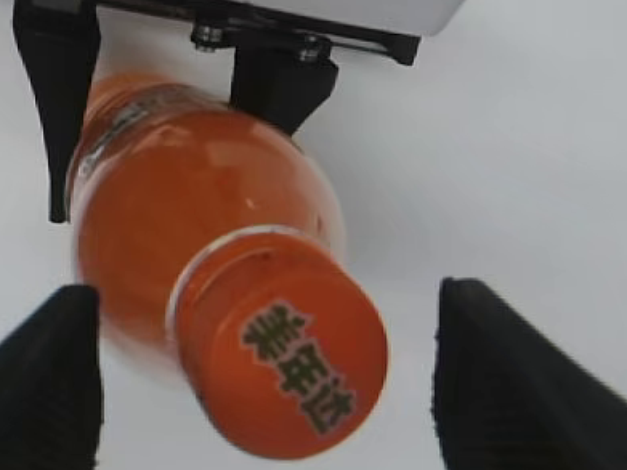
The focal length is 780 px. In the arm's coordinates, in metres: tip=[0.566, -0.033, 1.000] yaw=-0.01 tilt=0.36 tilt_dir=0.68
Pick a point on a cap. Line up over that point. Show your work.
Cap: at (287, 363)
Where the gripper would land: (275, 345)
Gap right in the image ≈ 0.000 m
Gap up in the image ≈ 0.000 m
Image right, in the arm's axes = (cos(yaw), sin(yaw)) = (cos(-0.01), sin(-0.01)) = (1.000, -0.010)
Image up, in the arm's axes = (-sin(yaw), cos(yaw)) = (0.010, 1.000)
Move = gap right × image right + gap up × image up = 0.000 × (1.000, -0.010) + 0.000 × (0.010, 1.000) = (0.000, 0.000) m
Target = tip + move = (0.566, -0.033) + (0.000, 0.000) = (0.566, -0.033) m
Length of the move = √(0.000² + 0.000²) = 0.000 m
Lined up before moving (within 0.02 m)? 0.000 < 0.02, so yes
